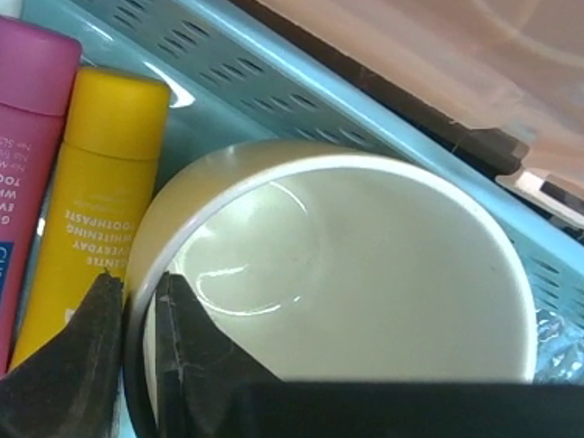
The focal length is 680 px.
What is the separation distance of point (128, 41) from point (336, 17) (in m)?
0.11

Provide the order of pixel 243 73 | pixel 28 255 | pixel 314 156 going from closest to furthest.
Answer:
pixel 314 156 < pixel 243 73 < pixel 28 255

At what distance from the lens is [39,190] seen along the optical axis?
0.19 metres

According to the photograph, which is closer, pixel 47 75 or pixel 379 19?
pixel 379 19

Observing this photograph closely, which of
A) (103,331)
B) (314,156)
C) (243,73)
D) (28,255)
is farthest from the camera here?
(28,255)

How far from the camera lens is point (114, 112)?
18.0 centimetres

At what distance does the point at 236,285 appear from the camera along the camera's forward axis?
21.4 cm

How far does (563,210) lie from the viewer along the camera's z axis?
14.0 centimetres

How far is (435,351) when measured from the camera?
0.550 feet

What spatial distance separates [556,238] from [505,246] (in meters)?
0.03

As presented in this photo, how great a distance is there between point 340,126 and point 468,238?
0.121 ft

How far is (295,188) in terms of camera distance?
205mm

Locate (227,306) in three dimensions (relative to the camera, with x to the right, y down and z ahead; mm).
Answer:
(-21, 28, 214)

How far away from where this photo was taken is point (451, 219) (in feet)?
0.49

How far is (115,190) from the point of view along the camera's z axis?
18.6cm

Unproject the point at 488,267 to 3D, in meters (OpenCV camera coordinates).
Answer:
(0.039, 0.010, 0.149)

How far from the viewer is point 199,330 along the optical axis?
105mm

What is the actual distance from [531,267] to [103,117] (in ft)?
0.40

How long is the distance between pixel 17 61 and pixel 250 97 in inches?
2.52

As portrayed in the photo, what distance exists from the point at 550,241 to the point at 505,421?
0.14 meters

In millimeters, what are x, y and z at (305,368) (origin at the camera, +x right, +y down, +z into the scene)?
(3, 42, 197)

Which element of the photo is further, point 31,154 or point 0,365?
point 0,365

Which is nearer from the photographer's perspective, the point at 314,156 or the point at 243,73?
the point at 314,156
